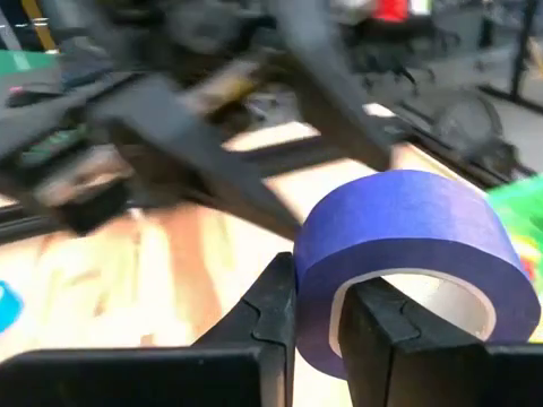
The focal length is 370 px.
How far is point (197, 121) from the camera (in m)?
0.127
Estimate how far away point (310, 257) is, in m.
0.078
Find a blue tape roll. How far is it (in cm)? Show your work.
Location: (403, 222)
Opposite edges: (297, 288), (510, 245)
Apparent span = sqrt((510 - 297)**2 + (288 - 245)**2) = 217 px
Actual span ~ 4.7 cm
Depth = focal length * actual span / apparent span = 370 * 4.7 / 217 = 8.0 cm
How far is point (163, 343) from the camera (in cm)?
31.2
